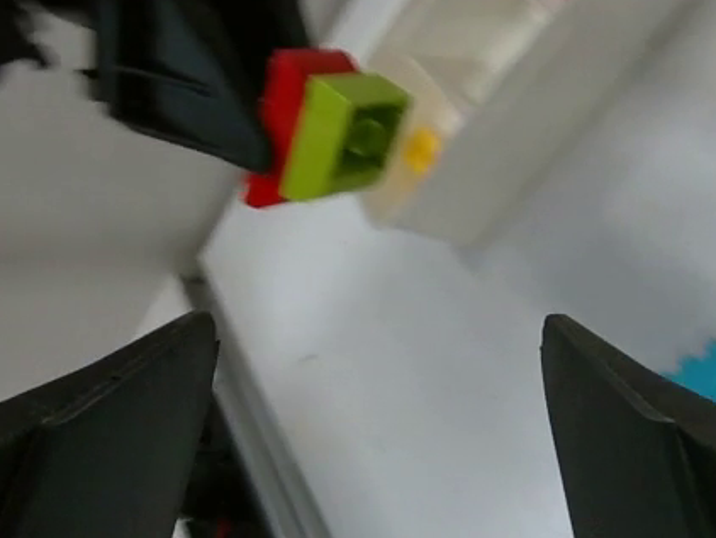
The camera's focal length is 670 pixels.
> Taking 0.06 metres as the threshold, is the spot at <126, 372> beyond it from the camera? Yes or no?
Yes
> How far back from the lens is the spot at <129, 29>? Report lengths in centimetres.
The camera is 26.1 centimetres from the spot at <129, 29>.
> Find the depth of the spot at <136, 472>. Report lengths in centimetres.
It's about 10.9 centimetres away.
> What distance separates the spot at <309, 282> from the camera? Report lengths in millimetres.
Estimated at 641 millimetres.
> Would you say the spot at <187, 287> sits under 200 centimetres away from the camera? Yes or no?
Yes
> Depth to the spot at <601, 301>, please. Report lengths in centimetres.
Around 40.6 centimetres.
